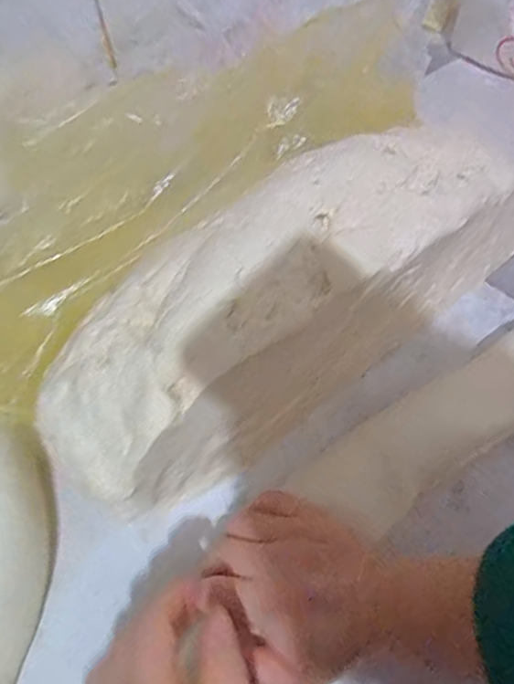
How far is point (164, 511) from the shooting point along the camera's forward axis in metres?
0.387

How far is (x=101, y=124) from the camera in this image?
16.72 inches

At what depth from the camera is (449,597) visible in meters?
0.325

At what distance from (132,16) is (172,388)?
0.635m

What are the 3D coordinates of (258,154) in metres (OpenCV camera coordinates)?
(0.001, -0.166, 0.467)

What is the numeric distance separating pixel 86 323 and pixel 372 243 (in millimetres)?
210

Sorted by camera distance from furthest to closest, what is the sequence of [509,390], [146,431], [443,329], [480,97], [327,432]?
[480,97] > [443,329] > [327,432] > [509,390] > [146,431]

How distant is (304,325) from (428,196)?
152 millimetres

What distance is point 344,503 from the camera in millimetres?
338

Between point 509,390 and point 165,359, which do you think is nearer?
point 165,359

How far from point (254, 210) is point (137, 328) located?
0.120 metres

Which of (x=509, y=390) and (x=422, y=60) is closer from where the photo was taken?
(x=509, y=390)

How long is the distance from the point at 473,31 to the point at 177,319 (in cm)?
67.6

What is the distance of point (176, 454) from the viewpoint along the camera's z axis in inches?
13.19

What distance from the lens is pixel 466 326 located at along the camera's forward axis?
1.557ft

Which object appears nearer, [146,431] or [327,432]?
[146,431]

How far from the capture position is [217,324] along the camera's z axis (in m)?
0.319

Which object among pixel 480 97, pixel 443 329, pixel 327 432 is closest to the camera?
pixel 327 432

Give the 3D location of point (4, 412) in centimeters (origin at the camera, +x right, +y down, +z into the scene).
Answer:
(-19.5, 5.5, 40.5)

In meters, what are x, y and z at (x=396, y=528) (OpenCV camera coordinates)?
(0.092, 0.123, 0.338)

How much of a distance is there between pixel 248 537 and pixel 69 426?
13.5cm

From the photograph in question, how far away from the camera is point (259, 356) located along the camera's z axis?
12.81 inches

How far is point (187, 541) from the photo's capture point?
380mm
